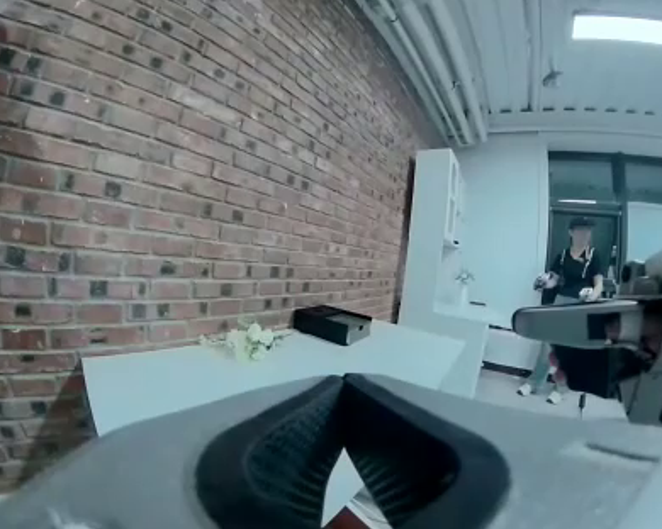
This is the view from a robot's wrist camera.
camera-to-point [433, 245] distance: 1.68 metres
measured depth of point [482, 304]: 2.31 metres
point [527, 297] distance from point [398, 190]: 1.89 metres
viewer distance to point [537, 95]: 1.85 metres
camera range to point [527, 297]: 2.25 metres
point [418, 82] camera distance: 1.73 metres
distance between point [482, 304] and point [433, 245]: 1.16 metres
range point [418, 82] to point [347, 175]: 1.33 metres
